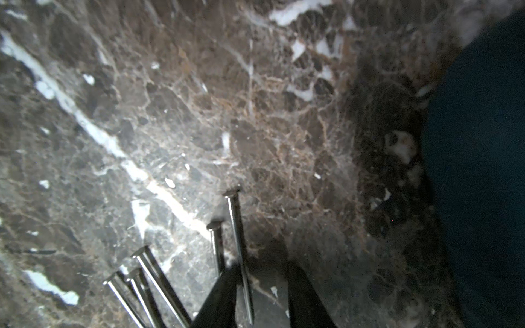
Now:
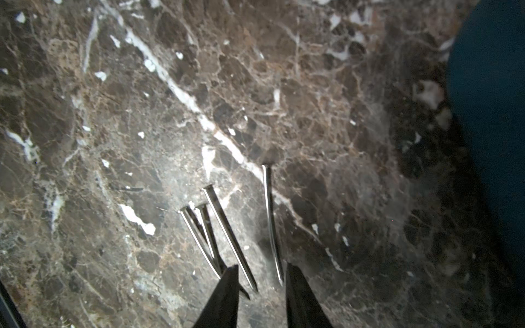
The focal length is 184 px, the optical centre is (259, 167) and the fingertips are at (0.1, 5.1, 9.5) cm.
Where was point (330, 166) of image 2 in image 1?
[291, 224]
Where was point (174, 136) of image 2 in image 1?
[92, 187]
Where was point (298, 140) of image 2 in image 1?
[253, 194]
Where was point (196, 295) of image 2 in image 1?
out of view
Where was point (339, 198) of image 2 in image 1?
[301, 259]
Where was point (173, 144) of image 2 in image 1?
[91, 197]
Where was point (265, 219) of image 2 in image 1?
[216, 283]
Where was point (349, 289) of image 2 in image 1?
out of view
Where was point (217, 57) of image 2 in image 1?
[143, 86]
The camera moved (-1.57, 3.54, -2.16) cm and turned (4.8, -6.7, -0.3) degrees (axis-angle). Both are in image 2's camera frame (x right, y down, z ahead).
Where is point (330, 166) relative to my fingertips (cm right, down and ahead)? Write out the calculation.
In image 1: (291, 224)
Lens distortion: small
Corrected for the turn = (291, 224) rotated by (-4.8, 6.7, 0.3) degrees = (315, 244)
Shift in y = 244 - 166 = 78 px
Pixels from centre = 244 - 167 = 77 px
Depth = (focal length * move down - pixels from centre * move ahead) / shift = (184 * 3.54 - 77 * (-2.16)) / 78 = (651.36 - (-166.32)) / 78 = 817.68 / 78 = 10.5 cm
Right of the camera = (x - centre x) * depth / focal length = (330 - 259) * 10.5 / 184 = 4.1 cm
Down from the camera = (y - centre y) * depth / focal length = (166 - 167) * 10.5 / 184 = -0.1 cm
Offset = (right, down, depth) - fingertips = (4.1, -0.1, 10.5) - (0.1, 5.1, 9.5) = (4.0, -5.2, 1.0) cm
Between the fingers? no
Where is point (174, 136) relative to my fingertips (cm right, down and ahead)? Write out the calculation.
In image 1: (92, 187)
Lens distortion: small
Corrected for the turn = (92, 187) rotated by (-4.8, 6.7, 0.3) degrees = (126, 199)
Shift in y = 199 - 136 = 63 px
Pixels from centre = 199 - 167 = 32 px
Depth = (focal length * move down - pixels from centre * move ahead) / shift = (184 * 3.54 - 32 * (-2.16)) / 63 = (651.36 - (-69.12)) / 63 = 720.48 / 63 = 11.4 cm
Right of the camera = (x - centre x) * depth / focal length = (174 - 259) * 11.4 / 184 = -5.3 cm
Down from the camera = (y - centre y) * depth / focal length = (136 - 167) * 11.4 / 184 = -1.9 cm
Offset = (right, down, depth) - fingertips = (-5.3, -1.9, 11.4) - (0.1, 5.1, 9.5) = (-5.4, -7.0, 1.9) cm
Between the fingers? no
